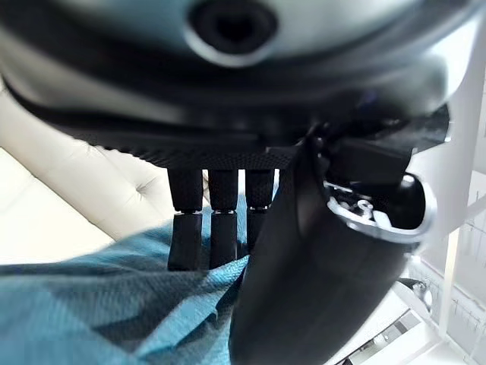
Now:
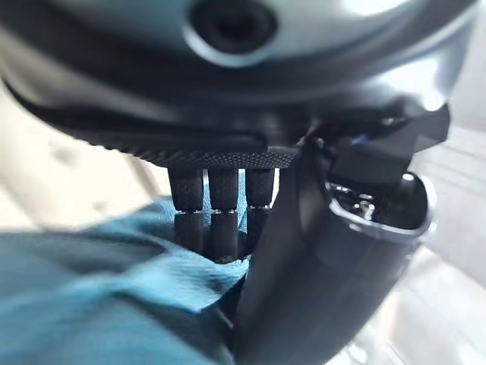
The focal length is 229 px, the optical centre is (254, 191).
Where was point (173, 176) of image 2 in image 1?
on the gripper
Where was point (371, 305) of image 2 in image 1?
on the gripper
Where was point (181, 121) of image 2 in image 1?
on the gripper
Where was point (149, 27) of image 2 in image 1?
on the gripper
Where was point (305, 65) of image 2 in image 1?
on the gripper
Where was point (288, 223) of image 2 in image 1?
on the gripper
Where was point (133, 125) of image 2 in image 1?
on the gripper
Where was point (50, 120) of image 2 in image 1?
on the gripper
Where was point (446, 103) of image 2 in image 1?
on the gripper
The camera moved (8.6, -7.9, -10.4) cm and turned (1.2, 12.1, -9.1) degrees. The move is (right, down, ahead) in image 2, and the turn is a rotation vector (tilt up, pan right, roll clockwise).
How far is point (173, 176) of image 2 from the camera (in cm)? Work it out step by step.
Match in image 1: it moves with the camera, so can't triangulate
Estimated depth: about 10.9 cm
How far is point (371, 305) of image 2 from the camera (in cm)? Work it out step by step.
Match in image 1: it moves with the camera, so can't triangulate
Estimated depth: about 6.4 cm
